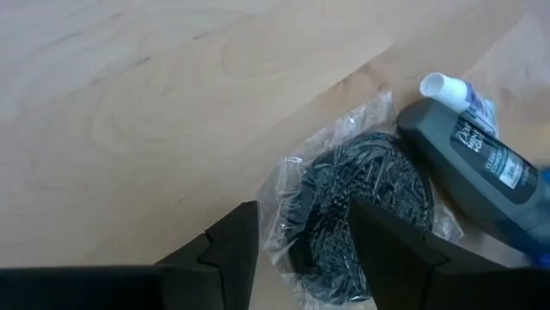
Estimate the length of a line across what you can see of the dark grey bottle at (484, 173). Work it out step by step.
Real size ≈ 4.2 cm
Edges: (459, 207), (505, 146)
Apparent size = √((505 - 459)² + (207 - 146)²) = 76 px
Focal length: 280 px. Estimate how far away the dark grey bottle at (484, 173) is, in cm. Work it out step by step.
Depth = focal length · real size / apparent size = 280 · 4.2 / 76 = 15.5 cm
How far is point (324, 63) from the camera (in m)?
0.145
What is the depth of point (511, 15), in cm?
25.2
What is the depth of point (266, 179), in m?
0.122
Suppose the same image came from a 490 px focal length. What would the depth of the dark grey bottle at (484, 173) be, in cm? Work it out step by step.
Depth = focal length · real size / apparent size = 490 · 4.2 / 76 = 27.1 cm
